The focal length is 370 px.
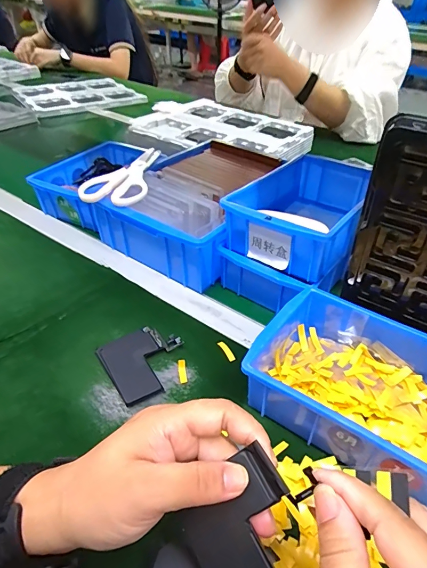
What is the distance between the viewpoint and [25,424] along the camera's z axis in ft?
1.086

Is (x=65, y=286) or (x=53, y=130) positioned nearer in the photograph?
(x=65, y=286)

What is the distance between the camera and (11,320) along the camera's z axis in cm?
42.9

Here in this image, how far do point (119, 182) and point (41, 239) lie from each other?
0.170 meters

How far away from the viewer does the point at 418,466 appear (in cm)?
23.6

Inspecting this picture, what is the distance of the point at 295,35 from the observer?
3.563ft

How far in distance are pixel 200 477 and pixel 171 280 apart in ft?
1.091

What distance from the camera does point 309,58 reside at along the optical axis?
3.496 ft

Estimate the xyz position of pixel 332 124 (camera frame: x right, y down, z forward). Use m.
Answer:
(0.311, -0.407, 0.979)

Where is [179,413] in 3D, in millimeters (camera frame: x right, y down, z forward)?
(-18, 71, 194)

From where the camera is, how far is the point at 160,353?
0.391 metres

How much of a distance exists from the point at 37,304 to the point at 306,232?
0.325 meters

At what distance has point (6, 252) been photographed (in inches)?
21.71

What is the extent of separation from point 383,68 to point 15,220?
0.890m

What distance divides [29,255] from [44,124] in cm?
68.3

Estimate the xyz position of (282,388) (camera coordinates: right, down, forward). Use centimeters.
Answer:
(5.5, 8.5, 28.6)

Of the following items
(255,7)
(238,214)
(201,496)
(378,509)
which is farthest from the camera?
(255,7)

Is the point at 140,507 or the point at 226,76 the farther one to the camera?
the point at 226,76

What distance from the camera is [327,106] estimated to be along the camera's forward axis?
3.085ft

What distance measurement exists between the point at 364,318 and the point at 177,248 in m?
0.226

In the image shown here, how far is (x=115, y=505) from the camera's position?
16.3 cm

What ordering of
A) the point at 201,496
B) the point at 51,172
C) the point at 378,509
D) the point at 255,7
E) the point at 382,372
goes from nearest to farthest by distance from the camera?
the point at 378,509, the point at 201,496, the point at 382,372, the point at 51,172, the point at 255,7

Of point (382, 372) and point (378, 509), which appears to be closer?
point (378, 509)
